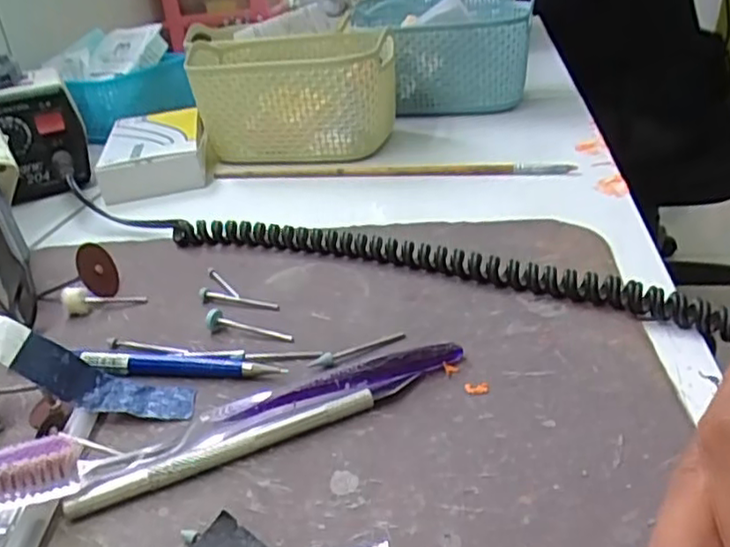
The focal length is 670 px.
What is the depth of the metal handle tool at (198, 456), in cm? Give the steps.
Opposite edges: (63, 512), (372, 394)
True size across the line of sight ≈ 12.3 cm
Size in the image = √((372 - 63)² + (512 - 394)²) = 331 px
Distance = focal length · true size / size in the image = 670 · 12.3 / 331 = 24.9 cm
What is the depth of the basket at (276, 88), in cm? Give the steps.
Opposite edges: (196, 107), (395, 92)
True size across the line of sight ≈ 17.5 cm
Size in the image = √((395 - 196)² + (107 - 92)²) = 200 px
Distance = focal length · true size / size in the image = 670 · 17.5 / 200 = 58.6 cm
